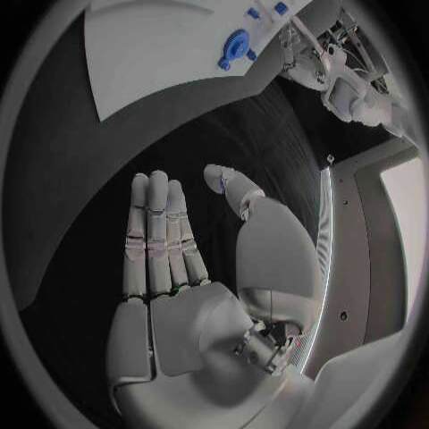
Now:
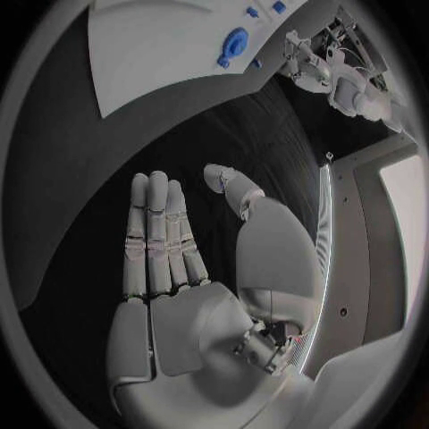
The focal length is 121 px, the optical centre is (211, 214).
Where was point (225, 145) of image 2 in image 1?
[226, 146]
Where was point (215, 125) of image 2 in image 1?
[216, 126]
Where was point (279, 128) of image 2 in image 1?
[279, 129]
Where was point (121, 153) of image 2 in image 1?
[122, 154]
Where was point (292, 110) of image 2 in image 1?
[293, 111]
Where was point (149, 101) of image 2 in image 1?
[150, 103]
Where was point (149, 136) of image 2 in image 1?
[150, 137]
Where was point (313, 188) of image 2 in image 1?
[313, 189]
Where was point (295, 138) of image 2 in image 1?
[295, 139]
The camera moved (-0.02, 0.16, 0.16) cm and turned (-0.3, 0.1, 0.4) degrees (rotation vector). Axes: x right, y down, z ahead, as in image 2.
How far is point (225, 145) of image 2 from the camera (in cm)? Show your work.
In image 1: (226, 146)
Lens distortion: too large to triangulate
Estimated depth ~ 77.0 cm
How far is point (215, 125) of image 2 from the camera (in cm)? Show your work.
In image 1: (216, 126)
Lens distortion: too large to triangulate
Estimated depth ~ 76.7 cm
